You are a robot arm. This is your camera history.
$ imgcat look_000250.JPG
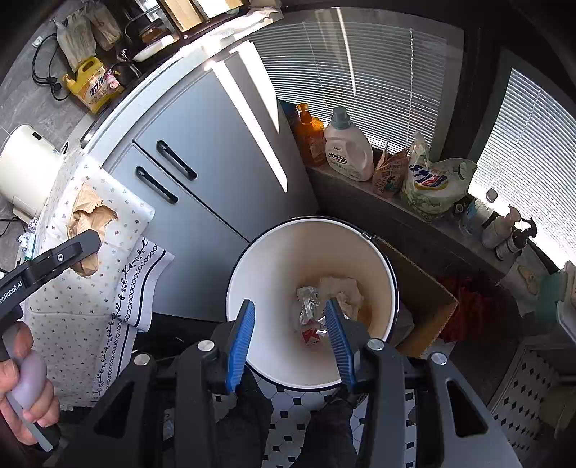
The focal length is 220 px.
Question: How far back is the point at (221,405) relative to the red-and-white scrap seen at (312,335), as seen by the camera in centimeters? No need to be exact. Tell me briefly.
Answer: Roughly 39 centimetres farther from the camera.

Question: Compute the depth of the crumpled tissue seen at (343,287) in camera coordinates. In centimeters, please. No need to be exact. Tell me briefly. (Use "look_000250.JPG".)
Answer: Somewhere near 44 centimetres.

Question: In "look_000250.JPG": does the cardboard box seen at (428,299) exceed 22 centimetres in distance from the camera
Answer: Yes

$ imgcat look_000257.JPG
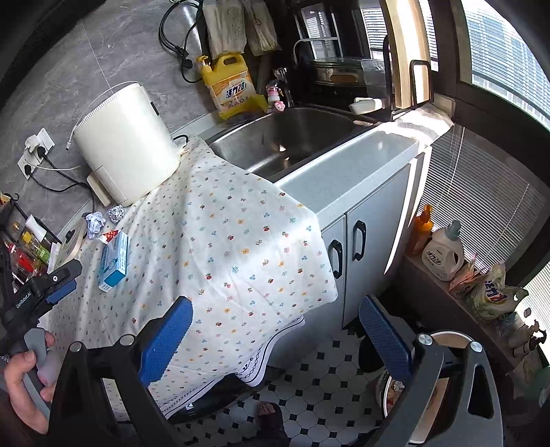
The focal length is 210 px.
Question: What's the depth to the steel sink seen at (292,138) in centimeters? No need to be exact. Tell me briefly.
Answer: About 59 centimetres.

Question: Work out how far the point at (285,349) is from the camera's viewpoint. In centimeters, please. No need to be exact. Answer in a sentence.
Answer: Its depth is about 57 centimetres.

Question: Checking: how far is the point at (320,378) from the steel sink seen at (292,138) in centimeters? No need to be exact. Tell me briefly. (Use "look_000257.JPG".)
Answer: About 98 centimetres apart.

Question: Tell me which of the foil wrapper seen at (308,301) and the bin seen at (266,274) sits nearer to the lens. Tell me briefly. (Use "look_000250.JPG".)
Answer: The bin, I think.

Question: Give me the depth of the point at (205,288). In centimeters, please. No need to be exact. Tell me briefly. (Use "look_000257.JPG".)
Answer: 22 centimetres.

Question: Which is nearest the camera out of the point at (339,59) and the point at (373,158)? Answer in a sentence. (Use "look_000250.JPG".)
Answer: The point at (339,59) is closest.

